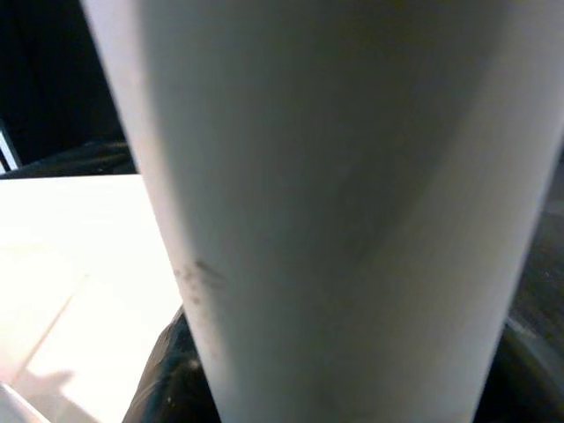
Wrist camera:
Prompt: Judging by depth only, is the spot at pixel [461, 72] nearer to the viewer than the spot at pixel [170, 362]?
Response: yep

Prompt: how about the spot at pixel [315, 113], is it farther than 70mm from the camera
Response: nope

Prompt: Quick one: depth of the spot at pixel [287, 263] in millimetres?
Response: 47mm

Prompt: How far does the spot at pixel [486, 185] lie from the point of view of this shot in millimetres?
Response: 45mm

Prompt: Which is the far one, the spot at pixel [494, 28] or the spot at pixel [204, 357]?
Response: the spot at pixel [204, 357]

